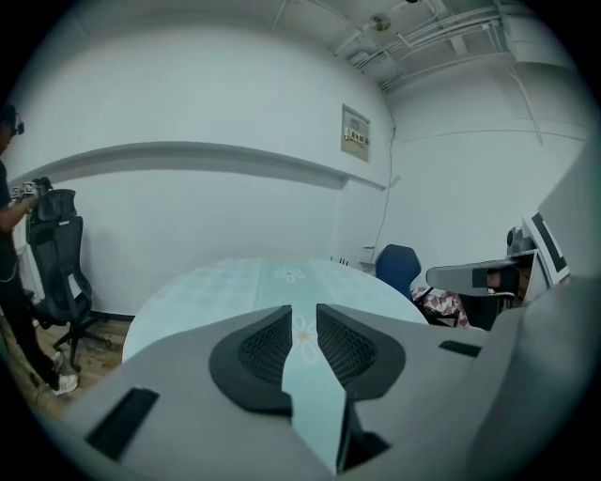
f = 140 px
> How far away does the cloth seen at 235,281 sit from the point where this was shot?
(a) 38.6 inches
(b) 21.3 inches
b
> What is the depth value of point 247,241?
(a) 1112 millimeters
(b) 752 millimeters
a
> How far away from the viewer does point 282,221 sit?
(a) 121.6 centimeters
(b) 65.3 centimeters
a
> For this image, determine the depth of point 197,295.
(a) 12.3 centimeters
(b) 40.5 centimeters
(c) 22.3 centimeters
b
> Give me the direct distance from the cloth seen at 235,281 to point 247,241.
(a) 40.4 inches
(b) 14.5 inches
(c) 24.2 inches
c
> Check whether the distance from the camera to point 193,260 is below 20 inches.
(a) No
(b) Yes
a
